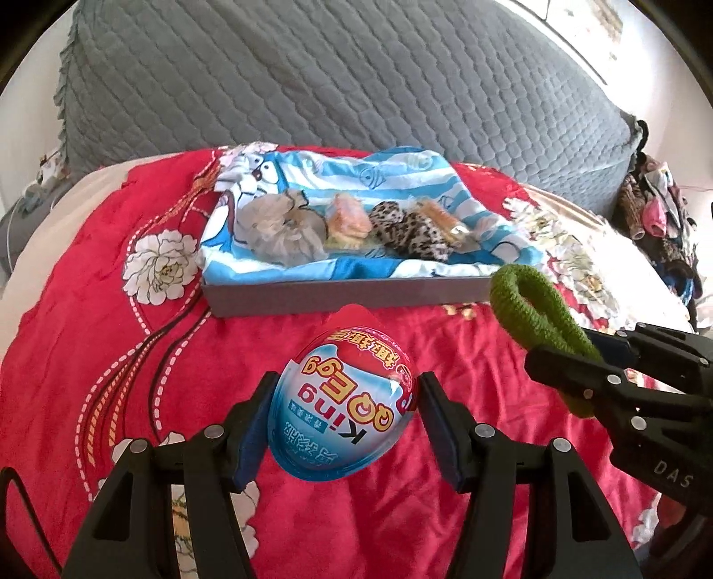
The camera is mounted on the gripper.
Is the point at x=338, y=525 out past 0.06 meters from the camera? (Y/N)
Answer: Y
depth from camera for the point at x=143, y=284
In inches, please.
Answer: 8.1
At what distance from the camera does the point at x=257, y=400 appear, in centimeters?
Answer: 9.3
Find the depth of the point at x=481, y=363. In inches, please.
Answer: 8.3
